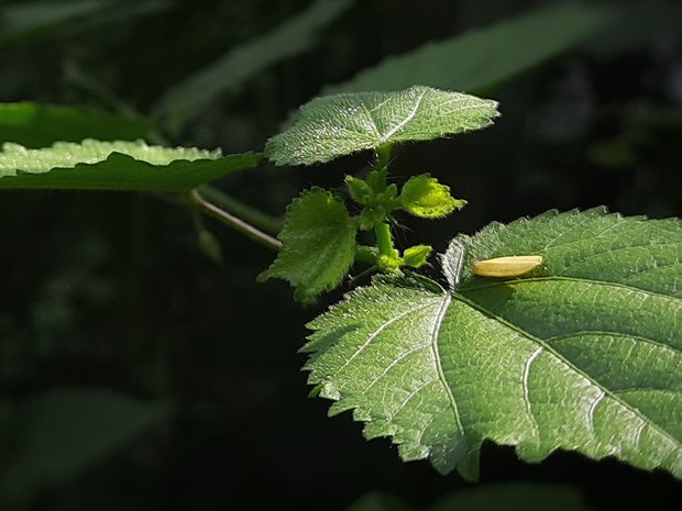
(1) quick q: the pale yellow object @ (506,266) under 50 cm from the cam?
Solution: yes
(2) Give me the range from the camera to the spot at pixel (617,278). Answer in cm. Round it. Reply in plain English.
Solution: The spot at pixel (617,278) lies at roughly 25 cm from the camera.
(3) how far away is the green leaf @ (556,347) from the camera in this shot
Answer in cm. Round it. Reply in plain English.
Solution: The green leaf @ (556,347) sits 24 cm from the camera.
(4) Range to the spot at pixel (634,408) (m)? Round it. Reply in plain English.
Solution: The camera is separated from the spot at pixel (634,408) by 0.22 m.
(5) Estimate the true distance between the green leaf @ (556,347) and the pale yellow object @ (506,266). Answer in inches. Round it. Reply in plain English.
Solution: Taking depth into account, the green leaf @ (556,347) and the pale yellow object @ (506,266) are 1 in apart.
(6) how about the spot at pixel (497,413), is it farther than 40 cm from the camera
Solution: no
